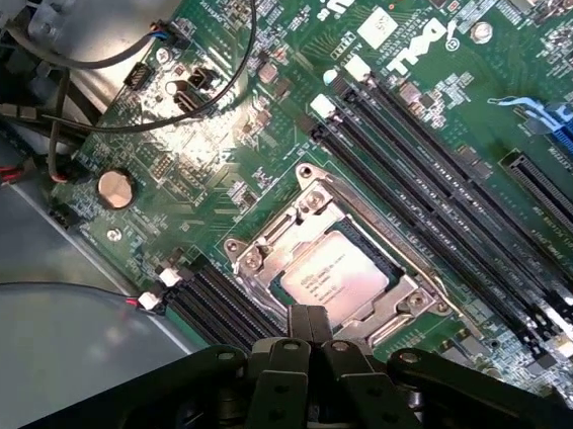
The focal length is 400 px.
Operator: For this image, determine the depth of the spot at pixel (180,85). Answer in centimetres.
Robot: about 18.4 cm
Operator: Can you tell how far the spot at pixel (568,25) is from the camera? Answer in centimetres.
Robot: about 15.7 cm
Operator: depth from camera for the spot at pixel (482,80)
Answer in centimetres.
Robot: about 16.8 cm
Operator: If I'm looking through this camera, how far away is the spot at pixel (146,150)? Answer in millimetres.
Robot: about 205 mm
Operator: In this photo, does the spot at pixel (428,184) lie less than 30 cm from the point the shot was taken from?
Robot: yes
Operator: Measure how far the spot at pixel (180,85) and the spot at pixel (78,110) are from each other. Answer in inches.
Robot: about 3.2 in
